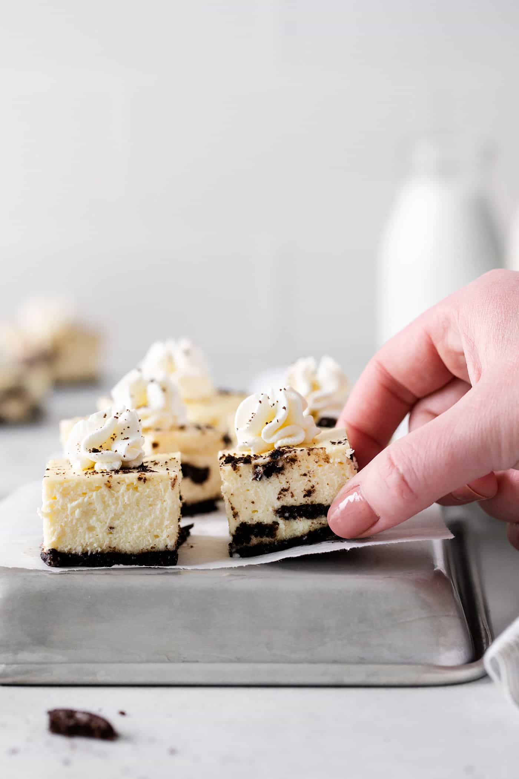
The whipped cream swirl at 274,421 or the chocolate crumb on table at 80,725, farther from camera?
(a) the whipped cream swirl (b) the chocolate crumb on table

a

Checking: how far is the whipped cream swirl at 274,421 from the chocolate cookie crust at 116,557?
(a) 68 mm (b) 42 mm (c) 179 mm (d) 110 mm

a

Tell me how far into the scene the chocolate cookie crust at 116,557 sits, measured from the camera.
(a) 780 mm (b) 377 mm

b

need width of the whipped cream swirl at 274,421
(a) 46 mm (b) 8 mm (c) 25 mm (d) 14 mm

c

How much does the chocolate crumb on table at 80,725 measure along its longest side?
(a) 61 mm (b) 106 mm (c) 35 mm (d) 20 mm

d

